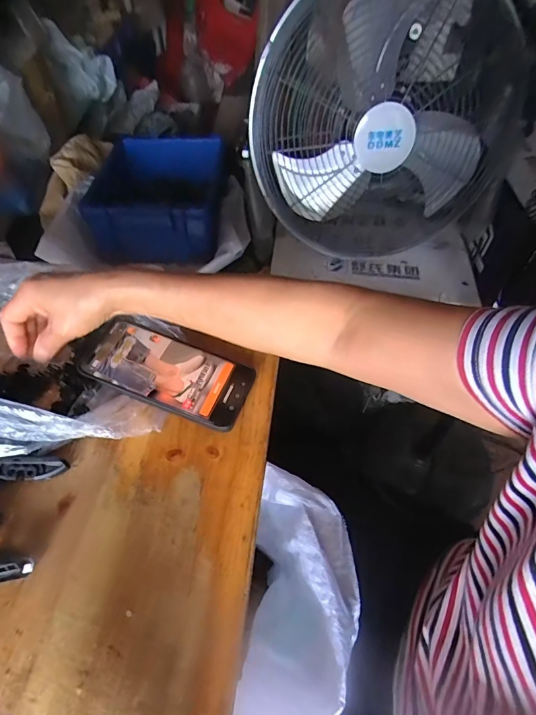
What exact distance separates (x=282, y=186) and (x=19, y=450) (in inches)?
28.61

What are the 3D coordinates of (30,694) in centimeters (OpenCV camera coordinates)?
(-16.6, 23.4, 25.3)

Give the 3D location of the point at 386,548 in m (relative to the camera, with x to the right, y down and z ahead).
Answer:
(0.159, 0.259, 0.527)

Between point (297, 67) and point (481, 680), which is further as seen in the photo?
point (297, 67)

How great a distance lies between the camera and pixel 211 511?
0.34m

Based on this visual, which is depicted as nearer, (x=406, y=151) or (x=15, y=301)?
(x=15, y=301)

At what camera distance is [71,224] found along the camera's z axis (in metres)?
0.92

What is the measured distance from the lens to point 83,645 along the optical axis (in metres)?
0.27

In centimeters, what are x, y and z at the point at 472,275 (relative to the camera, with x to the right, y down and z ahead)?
(43.0, -16.3, 90.7)

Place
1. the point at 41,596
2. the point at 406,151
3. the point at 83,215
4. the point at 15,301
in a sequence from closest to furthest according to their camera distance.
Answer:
the point at 41,596 < the point at 15,301 < the point at 406,151 < the point at 83,215

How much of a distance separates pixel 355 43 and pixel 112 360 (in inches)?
26.70

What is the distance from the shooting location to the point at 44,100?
1306 mm

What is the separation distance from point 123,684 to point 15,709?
0.241 ft

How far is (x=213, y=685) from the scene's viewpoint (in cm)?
25.3

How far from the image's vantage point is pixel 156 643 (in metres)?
0.27

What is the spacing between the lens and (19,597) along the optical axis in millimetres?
291

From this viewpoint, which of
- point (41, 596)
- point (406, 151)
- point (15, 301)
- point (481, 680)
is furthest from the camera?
point (406, 151)

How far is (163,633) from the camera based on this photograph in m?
0.27

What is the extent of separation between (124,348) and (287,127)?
0.66 metres

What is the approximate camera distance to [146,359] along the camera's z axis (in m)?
0.42

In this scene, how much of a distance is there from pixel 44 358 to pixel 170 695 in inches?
12.45

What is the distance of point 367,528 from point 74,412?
15.77 inches

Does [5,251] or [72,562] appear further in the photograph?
[5,251]
